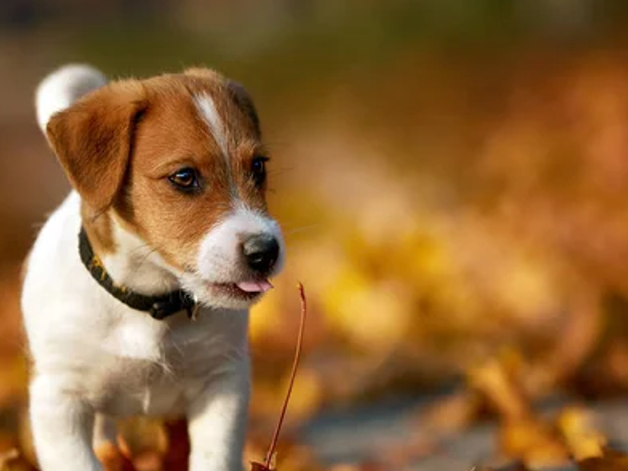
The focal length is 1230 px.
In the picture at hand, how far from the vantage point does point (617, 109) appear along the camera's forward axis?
823 centimetres

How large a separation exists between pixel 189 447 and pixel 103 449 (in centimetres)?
26

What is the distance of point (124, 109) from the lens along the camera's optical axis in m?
2.99

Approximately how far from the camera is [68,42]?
22.8m

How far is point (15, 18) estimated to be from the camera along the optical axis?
32.2 meters

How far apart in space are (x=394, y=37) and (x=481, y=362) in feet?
25.5

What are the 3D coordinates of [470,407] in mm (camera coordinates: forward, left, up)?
(4794, -610, -673)

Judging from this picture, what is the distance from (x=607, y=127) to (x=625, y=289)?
2602 mm

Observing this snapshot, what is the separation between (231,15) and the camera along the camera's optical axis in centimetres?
2435

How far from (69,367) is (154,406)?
0.24m

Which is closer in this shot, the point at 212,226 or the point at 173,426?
the point at 212,226

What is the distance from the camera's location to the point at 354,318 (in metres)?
6.35

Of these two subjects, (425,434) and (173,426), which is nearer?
(173,426)

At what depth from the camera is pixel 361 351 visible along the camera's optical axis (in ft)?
20.1

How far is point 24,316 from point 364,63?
904 centimetres

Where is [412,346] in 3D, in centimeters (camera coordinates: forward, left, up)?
(601, -48, -54)

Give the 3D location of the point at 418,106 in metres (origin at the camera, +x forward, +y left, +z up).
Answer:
(10.33, -0.88, 1.08)

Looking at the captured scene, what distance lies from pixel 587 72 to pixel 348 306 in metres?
3.95

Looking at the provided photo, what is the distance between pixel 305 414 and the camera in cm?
540

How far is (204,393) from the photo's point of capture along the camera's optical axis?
10.4 feet

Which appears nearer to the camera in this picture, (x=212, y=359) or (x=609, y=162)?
(x=212, y=359)

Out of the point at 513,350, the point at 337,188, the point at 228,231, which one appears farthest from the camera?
the point at 337,188

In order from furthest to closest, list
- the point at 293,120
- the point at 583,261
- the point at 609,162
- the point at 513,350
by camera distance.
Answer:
the point at 293,120 > the point at 609,162 > the point at 583,261 > the point at 513,350
